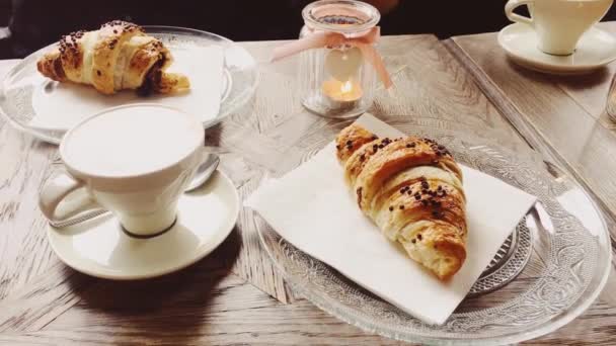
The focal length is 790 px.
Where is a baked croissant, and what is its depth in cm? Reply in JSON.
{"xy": [409, 195], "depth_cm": 60.0}
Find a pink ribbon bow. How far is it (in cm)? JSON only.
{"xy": [337, 41], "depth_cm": 77.6}
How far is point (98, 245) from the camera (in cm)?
59.1
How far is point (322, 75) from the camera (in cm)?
82.9
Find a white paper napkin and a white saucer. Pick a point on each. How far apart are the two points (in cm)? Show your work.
White paper napkin: pixel (365, 245), depth ≈ 60.3 cm
White saucer: pixel (151, 252), depth ≈ 58.7 cm
Offset across the image ≈ 16.0 cm
Depth offset = 60.3 − 58.7 = 1.6 cm
Total distance = √(offset across the image² + depth offset²) = √(16.0² + 1.6²) = 16.1 cm
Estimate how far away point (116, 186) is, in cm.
54.6
